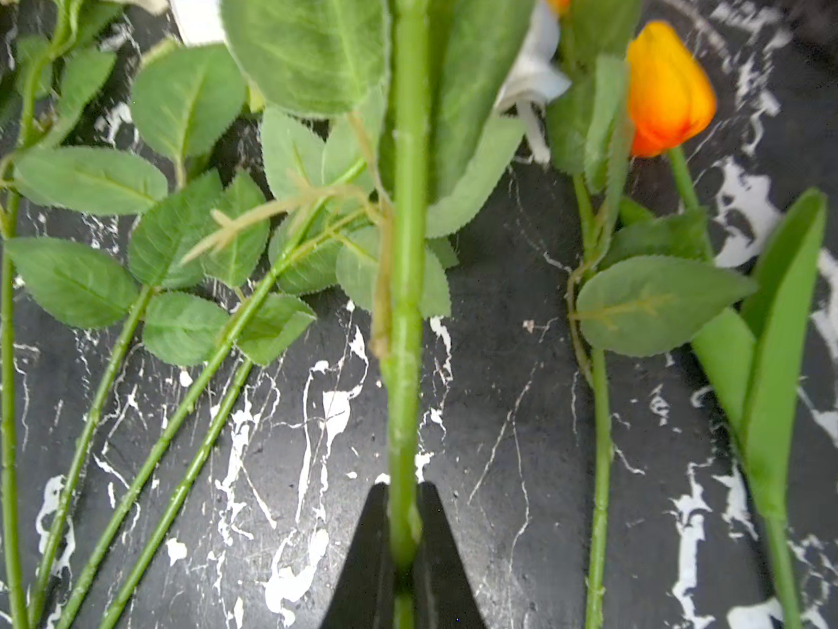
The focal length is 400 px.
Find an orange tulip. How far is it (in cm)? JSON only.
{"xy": [670, 89], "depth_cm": 14.4}
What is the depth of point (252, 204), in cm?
19.5
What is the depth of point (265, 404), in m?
0.192
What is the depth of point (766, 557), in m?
0.147
